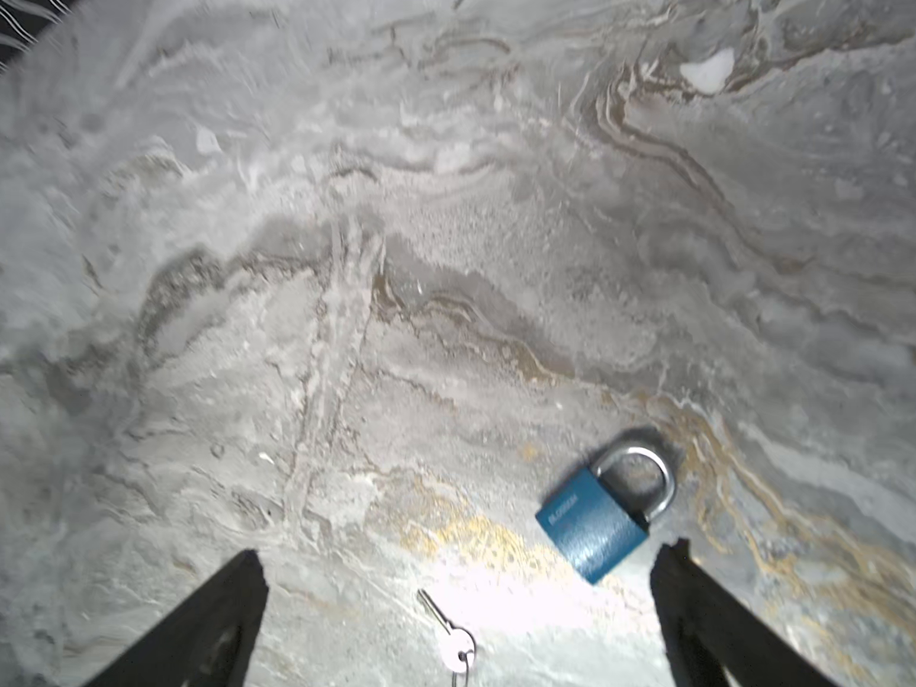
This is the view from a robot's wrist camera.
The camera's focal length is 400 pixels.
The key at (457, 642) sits 215 mm from the camera.
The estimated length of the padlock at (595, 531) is 62 mm.
